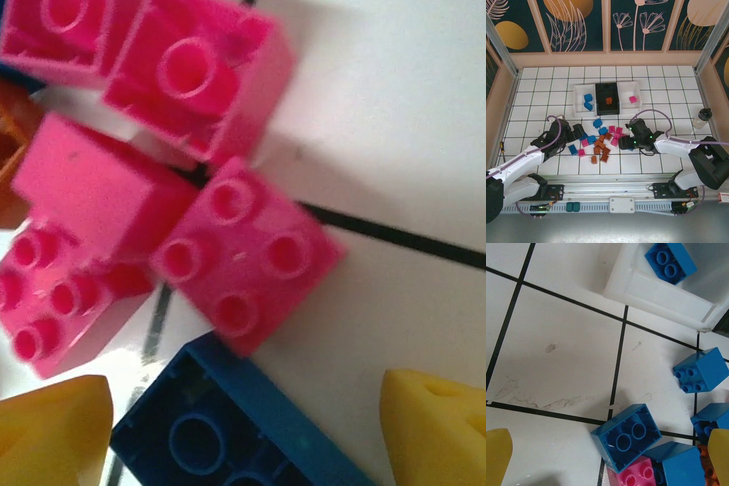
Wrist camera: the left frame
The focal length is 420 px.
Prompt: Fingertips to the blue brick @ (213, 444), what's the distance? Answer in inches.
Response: 0.6 inches

